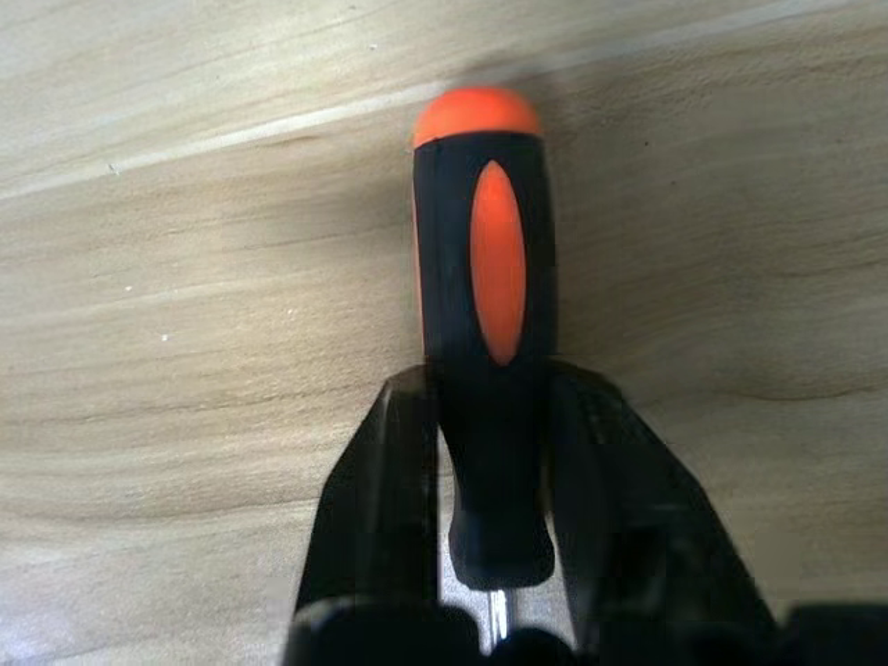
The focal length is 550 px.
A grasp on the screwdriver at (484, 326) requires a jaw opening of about 20 mm.
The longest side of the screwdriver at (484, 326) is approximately 89 mm.
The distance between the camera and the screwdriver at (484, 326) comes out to 90 mm.
